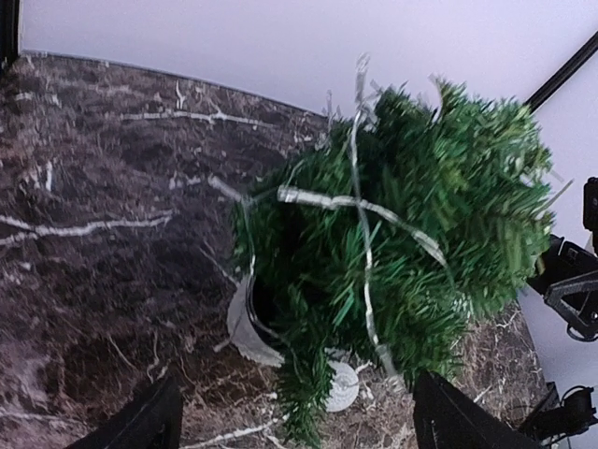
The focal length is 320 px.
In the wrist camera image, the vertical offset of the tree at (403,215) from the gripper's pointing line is 37 millimetres up.
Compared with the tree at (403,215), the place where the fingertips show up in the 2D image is lower.
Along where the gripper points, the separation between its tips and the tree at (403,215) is 61 millimetres.
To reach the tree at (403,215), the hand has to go right.
